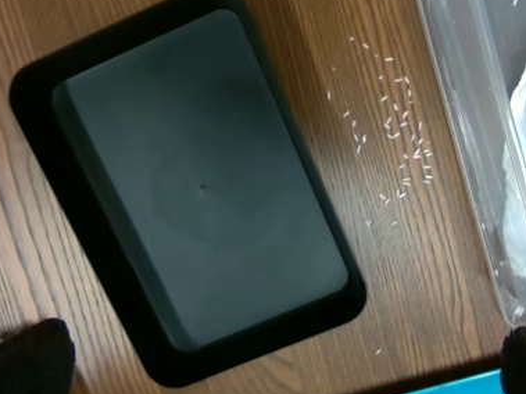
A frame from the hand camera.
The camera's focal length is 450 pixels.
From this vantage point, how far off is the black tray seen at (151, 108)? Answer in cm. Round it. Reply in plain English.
The camera is separated from the black tray seen at (151, 108) by 36 centimeters.
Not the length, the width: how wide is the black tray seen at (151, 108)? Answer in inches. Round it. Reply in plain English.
The black tray seen at (151, 108) has a width of 8 inches.
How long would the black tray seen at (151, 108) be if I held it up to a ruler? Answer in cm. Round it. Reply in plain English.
Tip to tip, the black tray seen at (151, 108) measures about 29 centimeters.
